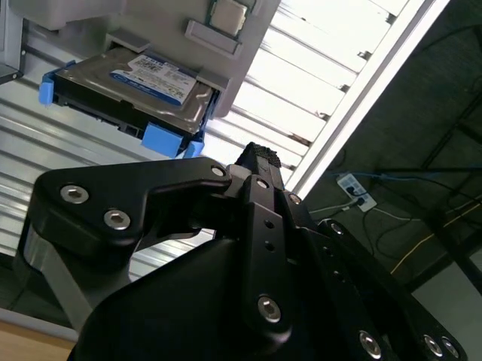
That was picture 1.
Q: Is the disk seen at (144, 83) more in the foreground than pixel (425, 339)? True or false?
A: false
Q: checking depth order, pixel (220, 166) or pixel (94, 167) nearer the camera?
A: pixel (94, 167)
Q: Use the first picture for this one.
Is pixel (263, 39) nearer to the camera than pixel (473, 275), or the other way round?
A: pixel (263, 39)
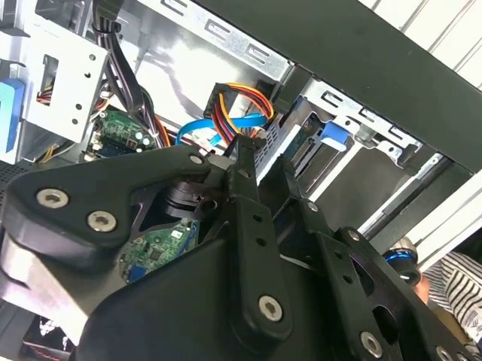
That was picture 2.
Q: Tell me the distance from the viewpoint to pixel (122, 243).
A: 0.067 m
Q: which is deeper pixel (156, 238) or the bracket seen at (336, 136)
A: pixel (156, 238)
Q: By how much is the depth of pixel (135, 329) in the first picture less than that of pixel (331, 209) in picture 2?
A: 0.234 m
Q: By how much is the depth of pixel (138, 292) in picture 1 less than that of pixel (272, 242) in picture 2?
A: 0.022 m
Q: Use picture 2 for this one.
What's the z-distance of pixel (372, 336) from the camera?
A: 0.068 m
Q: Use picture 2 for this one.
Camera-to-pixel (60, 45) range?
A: 0.150 m
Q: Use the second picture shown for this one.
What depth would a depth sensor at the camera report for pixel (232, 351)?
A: 0.059 m
